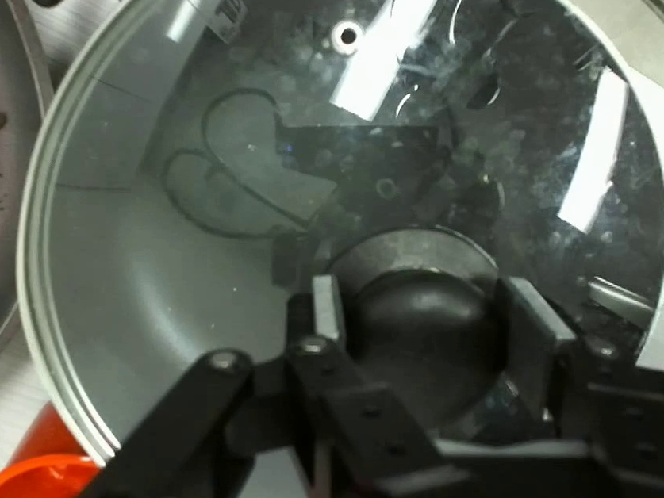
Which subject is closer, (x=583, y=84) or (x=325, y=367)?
(x=325, y=367)

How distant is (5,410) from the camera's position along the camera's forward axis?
0.323 metres

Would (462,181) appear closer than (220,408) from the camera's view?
No

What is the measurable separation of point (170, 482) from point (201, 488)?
0.011m

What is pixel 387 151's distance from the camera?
0.190 meters

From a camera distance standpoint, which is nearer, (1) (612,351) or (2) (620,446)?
(2) (620,446)

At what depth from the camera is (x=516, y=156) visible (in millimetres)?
190

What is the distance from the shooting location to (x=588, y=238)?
0.642 feet

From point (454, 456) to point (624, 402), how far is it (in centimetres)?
3.2

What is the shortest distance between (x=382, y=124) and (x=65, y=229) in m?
0.115

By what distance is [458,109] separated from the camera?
188 millimetres

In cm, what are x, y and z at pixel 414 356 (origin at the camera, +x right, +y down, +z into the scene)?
(2.2, 2.8, 15.4)

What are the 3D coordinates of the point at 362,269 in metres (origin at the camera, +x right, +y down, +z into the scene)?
(0.009, 0.006, 0.167)

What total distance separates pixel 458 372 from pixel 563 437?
0.139 ft

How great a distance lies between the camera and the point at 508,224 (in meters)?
0.193

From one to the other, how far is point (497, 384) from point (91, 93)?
0.510ft

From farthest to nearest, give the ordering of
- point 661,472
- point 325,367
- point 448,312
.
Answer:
point 448,312, point 325,367, point 661,472

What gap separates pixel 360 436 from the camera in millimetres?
93

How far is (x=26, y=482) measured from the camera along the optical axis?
317mm

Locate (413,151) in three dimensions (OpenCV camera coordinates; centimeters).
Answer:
(2.6, -3.2, 19.0)

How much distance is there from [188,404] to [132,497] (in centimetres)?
2.3

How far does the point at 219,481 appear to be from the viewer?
11.1 centimetres

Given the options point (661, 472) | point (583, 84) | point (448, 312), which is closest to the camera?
point (661, 472)
